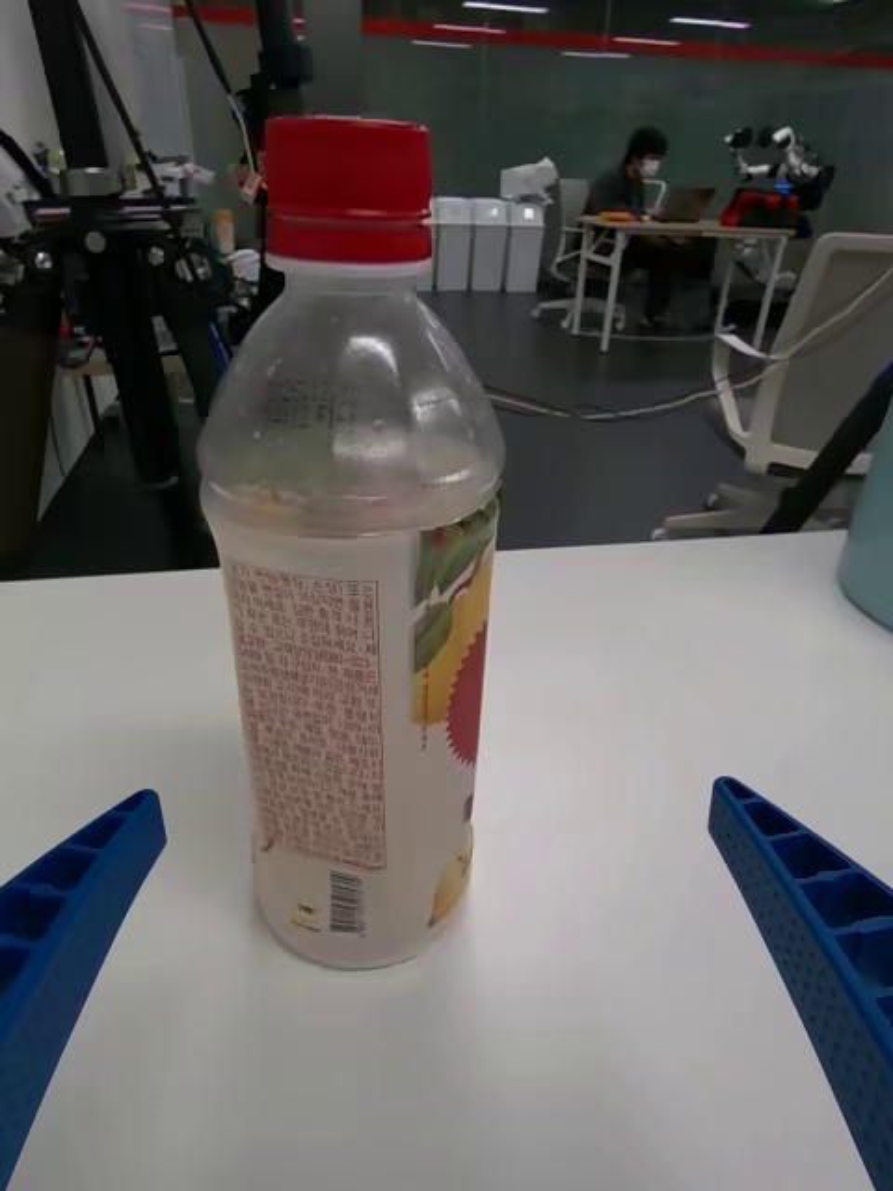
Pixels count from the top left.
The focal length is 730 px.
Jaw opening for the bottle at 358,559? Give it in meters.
0.060
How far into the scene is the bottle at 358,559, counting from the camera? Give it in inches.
5.6
